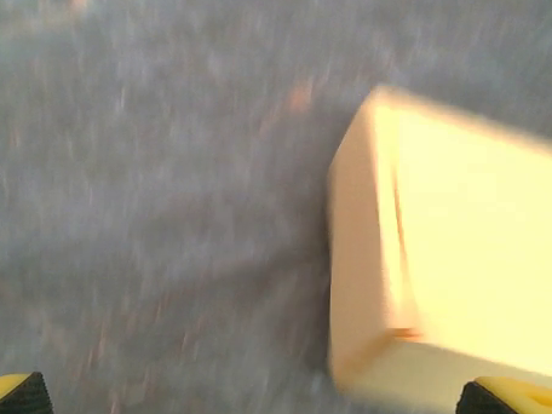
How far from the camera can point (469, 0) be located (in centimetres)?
31.6

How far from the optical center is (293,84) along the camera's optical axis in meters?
0.233

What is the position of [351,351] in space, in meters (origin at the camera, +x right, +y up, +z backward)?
(0.023, -0.044, -0.146)

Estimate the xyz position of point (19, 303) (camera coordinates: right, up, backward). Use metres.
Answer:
(-0.083, -0.031, -0.149)

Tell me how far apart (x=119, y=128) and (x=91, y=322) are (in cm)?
8.1

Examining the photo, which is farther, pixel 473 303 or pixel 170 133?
pixel 170 133

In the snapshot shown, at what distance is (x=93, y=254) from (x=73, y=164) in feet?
0.127

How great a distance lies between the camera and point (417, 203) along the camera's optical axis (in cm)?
15.9

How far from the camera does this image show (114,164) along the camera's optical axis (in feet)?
0.603

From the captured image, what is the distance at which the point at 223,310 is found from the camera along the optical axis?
0.169 m

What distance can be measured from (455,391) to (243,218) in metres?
0.096

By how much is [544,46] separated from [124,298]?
302mm

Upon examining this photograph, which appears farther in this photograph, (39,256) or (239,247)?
(239,247)

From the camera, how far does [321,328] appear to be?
17.6cm

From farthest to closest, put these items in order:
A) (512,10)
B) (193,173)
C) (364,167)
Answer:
1. (512,10)
2. (193,173)
3. (364,167)

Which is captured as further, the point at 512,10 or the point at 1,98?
the point at 512,10

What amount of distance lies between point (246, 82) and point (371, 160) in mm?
85

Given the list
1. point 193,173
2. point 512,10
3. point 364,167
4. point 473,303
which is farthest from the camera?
point 512,10

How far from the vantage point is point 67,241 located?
16.3 centimetres

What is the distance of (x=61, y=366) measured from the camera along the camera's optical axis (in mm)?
144

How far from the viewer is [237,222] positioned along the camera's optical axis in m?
0.188

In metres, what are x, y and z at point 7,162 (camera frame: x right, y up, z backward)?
(-0.100, 0.016, -0.171)

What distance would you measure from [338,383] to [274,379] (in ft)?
0.071
